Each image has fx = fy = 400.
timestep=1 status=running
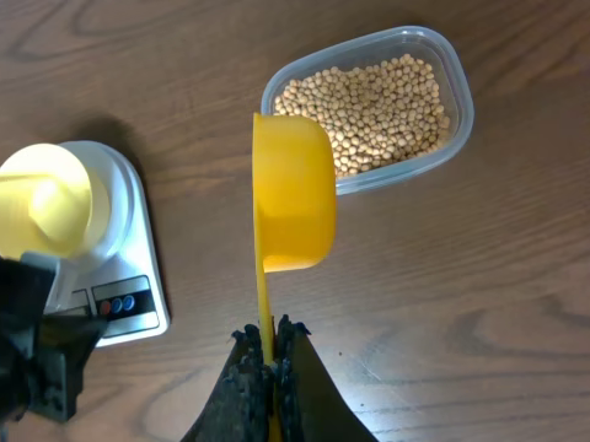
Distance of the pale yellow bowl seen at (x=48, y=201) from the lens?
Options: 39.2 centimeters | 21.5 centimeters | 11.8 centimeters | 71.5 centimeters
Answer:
39.2 centimeters
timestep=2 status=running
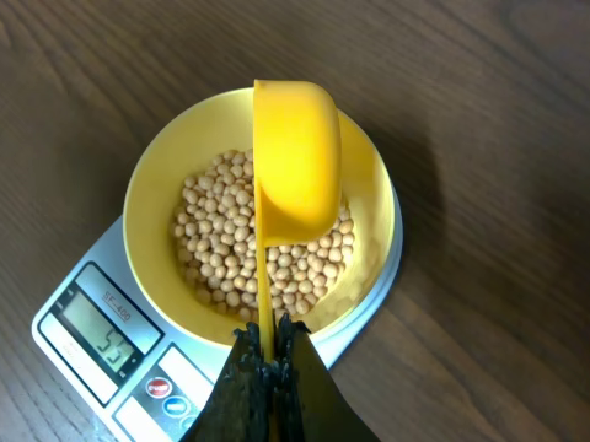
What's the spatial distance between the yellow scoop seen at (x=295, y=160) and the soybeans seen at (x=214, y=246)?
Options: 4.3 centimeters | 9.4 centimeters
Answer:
9.4 centimeters
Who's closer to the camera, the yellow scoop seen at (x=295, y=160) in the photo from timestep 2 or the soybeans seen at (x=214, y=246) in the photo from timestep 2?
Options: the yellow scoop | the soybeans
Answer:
the yellow scoop
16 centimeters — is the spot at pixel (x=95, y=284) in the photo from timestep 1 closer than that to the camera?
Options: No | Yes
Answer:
No
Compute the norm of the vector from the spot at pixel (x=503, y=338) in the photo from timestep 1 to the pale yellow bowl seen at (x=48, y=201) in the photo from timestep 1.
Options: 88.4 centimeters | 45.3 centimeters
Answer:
45.3 centimeters
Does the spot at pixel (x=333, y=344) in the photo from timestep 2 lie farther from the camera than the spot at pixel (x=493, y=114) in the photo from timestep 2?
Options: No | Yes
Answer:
No
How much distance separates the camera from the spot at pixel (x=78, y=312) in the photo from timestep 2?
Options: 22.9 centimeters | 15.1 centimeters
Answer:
22.9 centimeters
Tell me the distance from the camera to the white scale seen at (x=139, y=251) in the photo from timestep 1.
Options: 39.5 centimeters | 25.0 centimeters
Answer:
39.5 centimeters
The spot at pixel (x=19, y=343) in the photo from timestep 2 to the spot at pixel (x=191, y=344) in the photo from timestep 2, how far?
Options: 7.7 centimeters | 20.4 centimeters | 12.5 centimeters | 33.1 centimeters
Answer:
12.5 centimeters
